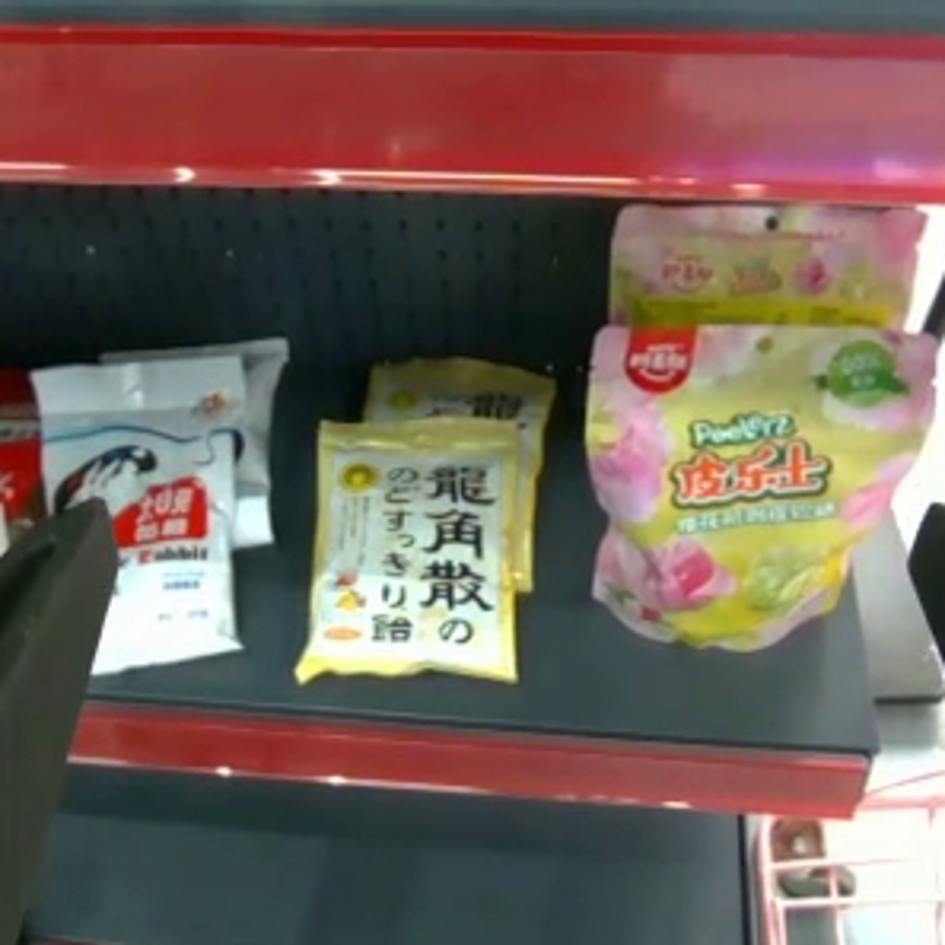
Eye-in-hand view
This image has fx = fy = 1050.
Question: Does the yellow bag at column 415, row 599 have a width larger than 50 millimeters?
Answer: Yes.

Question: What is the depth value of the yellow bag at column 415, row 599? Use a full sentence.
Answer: The image puts the yellow bag at column 415, row 599 at a depth of 639 millimeters.

